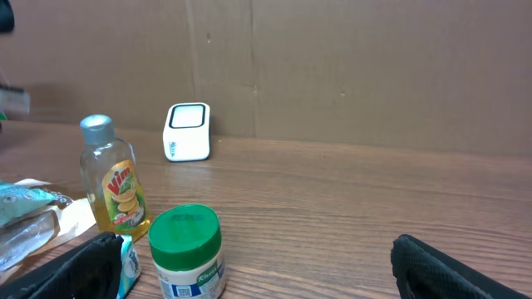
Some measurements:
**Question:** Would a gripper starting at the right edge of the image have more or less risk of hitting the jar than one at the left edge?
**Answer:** less

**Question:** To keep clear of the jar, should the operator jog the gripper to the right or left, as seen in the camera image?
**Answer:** right

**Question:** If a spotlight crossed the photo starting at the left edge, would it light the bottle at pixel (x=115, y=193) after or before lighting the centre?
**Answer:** before

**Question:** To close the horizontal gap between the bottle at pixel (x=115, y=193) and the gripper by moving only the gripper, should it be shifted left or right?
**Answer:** left

